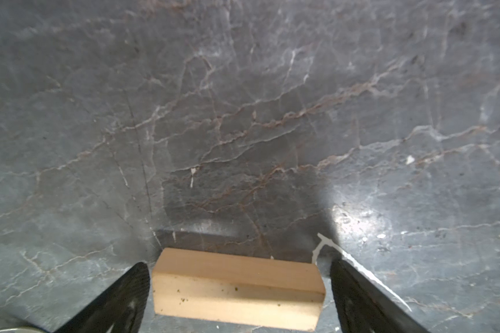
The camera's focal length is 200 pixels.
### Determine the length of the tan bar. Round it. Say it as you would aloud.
Seven centimetres

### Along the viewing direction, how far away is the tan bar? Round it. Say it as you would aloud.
Eight centimetres

